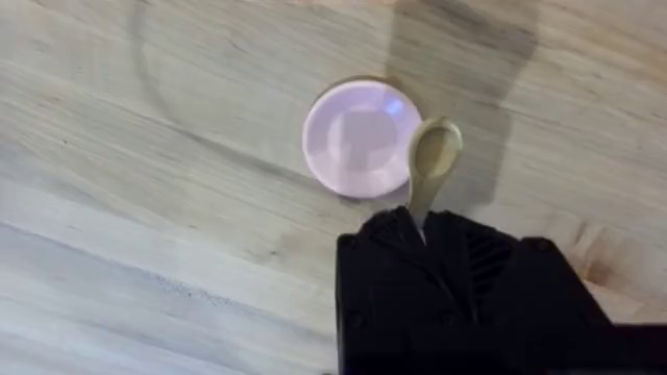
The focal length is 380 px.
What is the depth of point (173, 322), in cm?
35.3
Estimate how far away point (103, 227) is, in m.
0.309
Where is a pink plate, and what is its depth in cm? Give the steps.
Location: (365, 118)
Opposite edges: (345, 195), (373, 81)
Apparent size = sqrt((373 - 345)^2 + (195 - 81)^2) = 117 px
Actual size ≈ 7.9 cm
Distance from the camera = focal length * actual size / apparent size = 380 * 7.9 / 117 = 25.7 cm
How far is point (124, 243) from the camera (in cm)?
31.5
